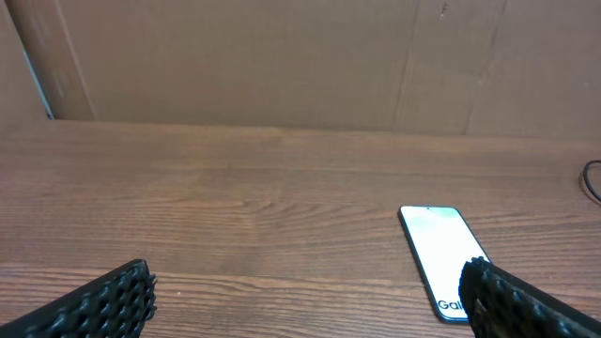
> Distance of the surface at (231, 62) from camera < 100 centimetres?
yes
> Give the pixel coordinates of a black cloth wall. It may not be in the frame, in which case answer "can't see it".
can't see it
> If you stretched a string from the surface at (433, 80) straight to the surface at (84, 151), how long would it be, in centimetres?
approx. 63.3 centimetres
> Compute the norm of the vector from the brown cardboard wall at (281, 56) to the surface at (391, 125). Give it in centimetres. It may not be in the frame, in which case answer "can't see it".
approx. 25.5 centimetres
